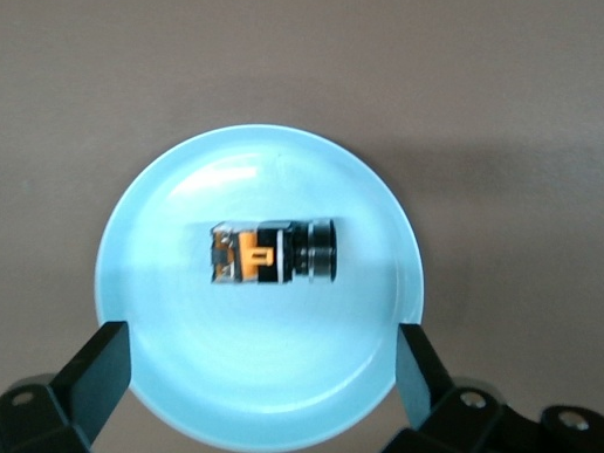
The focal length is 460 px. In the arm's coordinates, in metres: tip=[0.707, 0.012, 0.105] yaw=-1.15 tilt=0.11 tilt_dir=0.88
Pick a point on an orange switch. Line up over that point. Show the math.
Orange switch: pixel (270, 252)
Spot straight below the gripper: (283, 285)
Gap right in the image ≈ -0.003 m
Gap up in the image ≈ 0.024 m
Image right, in the arm's axes = (cos(yaw), sin(yaw)) = (cos(-1.15), sin(-1.15)) = (0.408, -0.913)
Image up, in the arm's axes = (-sin(yaw), cos(yaw)) = (0.913, 0.408)
Move = gap right × image right + gap up × image up = -0.003 × (0.408, -0.913) + 0.024 × (0.913, 0.408) = (0.021, 0.013) m
New position = tip + move = (0.707, 0.012) + (0.021, 0.013) = (0.728, 0.025) m
Length of the move = √(0.021² + 0.013²) = 0.025 m
Lined up before moving (within 0.02 m)? 0.025 ≥ 0.02, so no
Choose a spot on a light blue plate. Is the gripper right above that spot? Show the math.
Light blue plate: pixel (265, 383)
Spot straight below the gripper: (283, 285)
Gap right in the image ≈ -0.012 m
Gap up in the image ≈ -0.058 m
Image right, in the arm's axes = (cos(yaw), sin(yaw)) = (cos(-1.15), sin(-1.15)) = (0.408, -0.913)
Image up, in the arm's axes = (-sin(yaw), cos(yaw)) = (0.913, 0.408)
Move = gap right × image right + gap up × image up = -0.012 × (0.408, -0.913) + (-0.058) × (0.913, 0.408) = (-0.058, -0.013) m
New position = tip + move = (0.707, 0.012) + (-0.058, -0.013) = (0.649, -0.001) m
Length of the move = √((-0.058)² + (-0.013)²) = 0.059 m
Lined up (within 0.02 m)? 0.059 ≥ 0.02, so no
